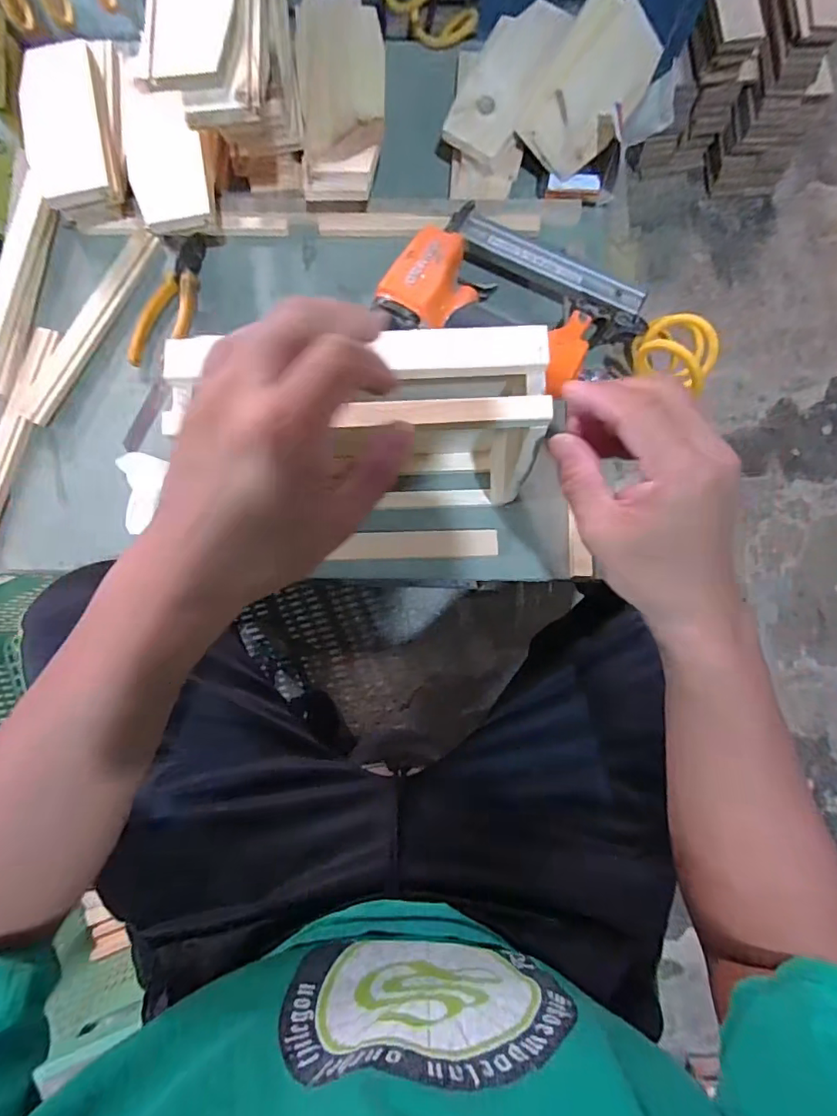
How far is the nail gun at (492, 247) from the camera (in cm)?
48.9
